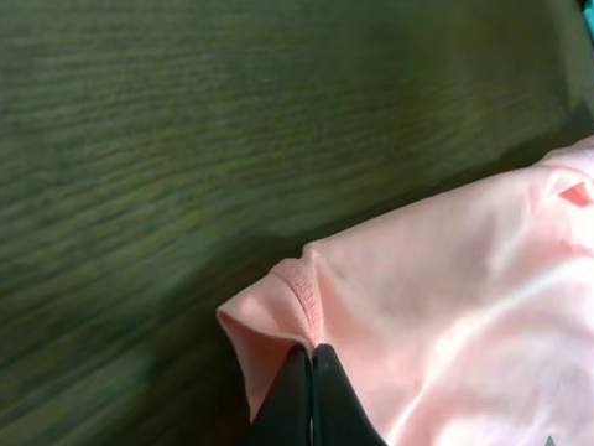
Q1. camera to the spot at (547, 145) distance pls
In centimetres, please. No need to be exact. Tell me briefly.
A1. About 24 cm from the camera.

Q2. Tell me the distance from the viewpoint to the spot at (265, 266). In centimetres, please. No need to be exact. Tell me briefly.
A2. Somewhere near 12 cm.

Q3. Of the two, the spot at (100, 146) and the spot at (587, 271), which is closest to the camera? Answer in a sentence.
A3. The closer one is the spot at (100, 146).

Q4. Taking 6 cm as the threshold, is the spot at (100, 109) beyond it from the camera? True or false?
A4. true

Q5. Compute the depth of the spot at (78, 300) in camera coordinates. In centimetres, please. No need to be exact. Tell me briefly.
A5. 9 cm, roughly.

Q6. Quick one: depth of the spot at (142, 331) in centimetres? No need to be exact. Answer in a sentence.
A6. That's 10 cm.

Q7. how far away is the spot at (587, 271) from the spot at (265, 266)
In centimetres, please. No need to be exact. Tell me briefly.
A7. About 21 cm apart.

